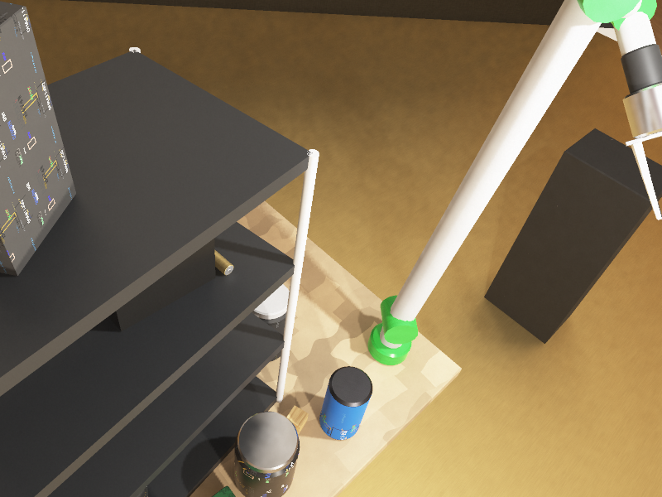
By my estimate, the block at (298, 417) is 87.4 cm from the camera.
By my estimate, point (606, 420) is 205.0 cm from the camera.
By my estimate, point (35, 200) is 40.5 cm from the camera.
By my estimate, the can at (345, 402) is 79.9 cm from the camera.
By my estimate, the jar at (266, 455) is 73.1 cm from the camera.
By my estimate, point (7, 338) is 37.0 cm from the camera.
The distance between the lens and point (64, 160) is 43.6 cm.
